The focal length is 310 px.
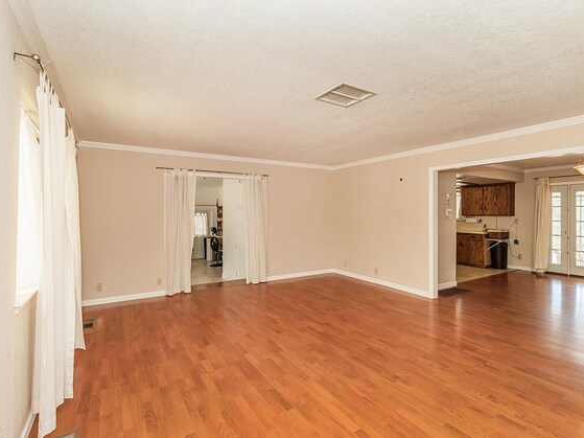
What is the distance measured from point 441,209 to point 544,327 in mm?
2704

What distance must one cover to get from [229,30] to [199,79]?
85 cm

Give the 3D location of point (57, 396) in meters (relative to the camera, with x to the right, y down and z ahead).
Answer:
(-1.76, 1.34, 2.45)

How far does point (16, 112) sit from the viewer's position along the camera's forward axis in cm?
193

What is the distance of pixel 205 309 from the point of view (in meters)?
4.89

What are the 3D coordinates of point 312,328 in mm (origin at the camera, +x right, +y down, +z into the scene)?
(277, 1417, 4034)

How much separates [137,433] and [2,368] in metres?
0.94

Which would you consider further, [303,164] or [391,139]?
[303,164]

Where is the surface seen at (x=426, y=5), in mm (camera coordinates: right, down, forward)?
(763, -1203, 1729)

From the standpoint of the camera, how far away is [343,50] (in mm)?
2222

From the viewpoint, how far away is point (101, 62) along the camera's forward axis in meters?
2.49

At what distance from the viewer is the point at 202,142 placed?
515 cm

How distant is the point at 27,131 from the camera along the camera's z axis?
2.42 metres

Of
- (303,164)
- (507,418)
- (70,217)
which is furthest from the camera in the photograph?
(303,164)

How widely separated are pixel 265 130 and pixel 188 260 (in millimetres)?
2938

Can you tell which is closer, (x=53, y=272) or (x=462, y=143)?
(x=53, y=272)

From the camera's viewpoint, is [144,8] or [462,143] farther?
[462,143]

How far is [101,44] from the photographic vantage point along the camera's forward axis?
2.23 m

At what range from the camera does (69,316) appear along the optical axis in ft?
8.76

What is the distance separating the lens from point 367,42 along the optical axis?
2104mm

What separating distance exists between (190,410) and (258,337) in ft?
4.75

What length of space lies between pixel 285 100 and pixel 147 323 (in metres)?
3.40

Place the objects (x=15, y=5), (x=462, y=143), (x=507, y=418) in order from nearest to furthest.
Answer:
(x=15, y=5) < (x=507, y=418) < (x=462, y=143)
